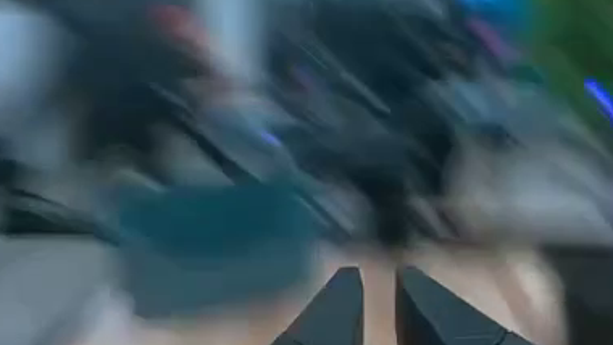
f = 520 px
Operator: Which is the more faraway one, the teal bin at x=215, y=245 or pixel x=62, y=62?
Robot: pixel x=62, y=62
Operator: How far is it from pixel x=131, y=113 over to the teal bin at x=215, y=245? Roughly is fine. Say it as you would aloud.
Robot: thirty-eight centimetres
Operator: Given pixel x=575, y=244 and pixel x=408, y=241, return the one closer to the camera.
Robot: pixel x=575, y=244
Operator: How much distance separates the camera from pixel x=131, y=113? Roughly is fine. Say it as you would aloud.
Robot: eighty-nine centimetres
Operator: Pixel x=366, y=220 — depth? Roughly is fine. Say it as you would aloud.
Robot: eighty-three centimetres
Operator: How far away does pixel x=42, y=220 sit from the point where this was shot? Roughly is fine. Say it as you would aloud.
Robot: eighty-eight centimetres
